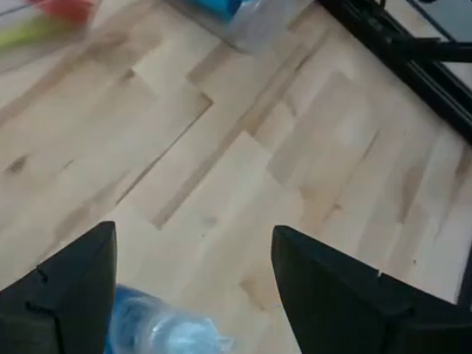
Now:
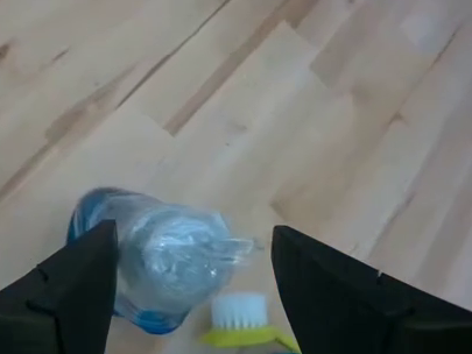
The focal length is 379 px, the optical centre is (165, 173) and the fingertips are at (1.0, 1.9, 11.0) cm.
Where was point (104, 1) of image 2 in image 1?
[102, 119]
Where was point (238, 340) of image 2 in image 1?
out of view
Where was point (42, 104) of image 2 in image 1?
[52, 206]
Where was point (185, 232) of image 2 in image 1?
[189, 333]
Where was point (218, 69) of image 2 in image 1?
[194, 172]
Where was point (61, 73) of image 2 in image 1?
[67, 180]
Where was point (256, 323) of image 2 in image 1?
out of view
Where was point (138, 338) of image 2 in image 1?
out of view
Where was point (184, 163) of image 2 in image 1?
[169, 252]
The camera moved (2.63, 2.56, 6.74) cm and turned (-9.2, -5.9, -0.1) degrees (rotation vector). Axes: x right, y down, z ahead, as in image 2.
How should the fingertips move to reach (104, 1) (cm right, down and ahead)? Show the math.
In image 1: (102, 119)
Lens distortion: small
Without the rotation = (102, 119) rotated by (9.2, 5.9, 0.1) degrees = (140, 56)
Shift in y = 56 − 1 = 55 px
Pixels from centre = 56 − 173 = -117 px
Depth = (focal length × move down − pixels from centre × move ahead) / shift = (379 × 2.56 − (-117) × 6.74) / 55 = (970.24 − (-788.58)) / 55 = 1758.82 / 55 = 32.0 cm
Right of the camera = (x − centre x) × depth / focal length = (104 − 165) × 32.0 / 379 = -5.2 cm
Down from the camera = (y − centre y) × depth / focal length = (1 − 173) × 32.0 / 379 = -14.5 cm
Offset = (right, down, depth) − fingertips = (-5.2, -14.5, 32.0) − (1.0, 1.9, 11.0) = (-6.2, -16.4, 21.0) cm
Is that point where the fingertips would close? no
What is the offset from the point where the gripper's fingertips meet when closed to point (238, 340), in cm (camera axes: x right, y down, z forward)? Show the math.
In image 1: out of view, so can't triangulate
Depth by eye ≈ 25.4 cm
Right of the camera = (x − centre x) × depth / focal length = (238 − 165) × 25.4 / 379 = 4.9 cm
Down from the camera = (y − centre y) × depth / focal length = (340 − 173) × 25.4 / 379 = 11.2 cm
Offset = (right, down, depth) − fingertips = (4.9, 11.2, 25.4) − (1.0, 1.9, 11.0) = (3.9, 9.3, 14.4) cm
Is that point where the fingertips would close? no
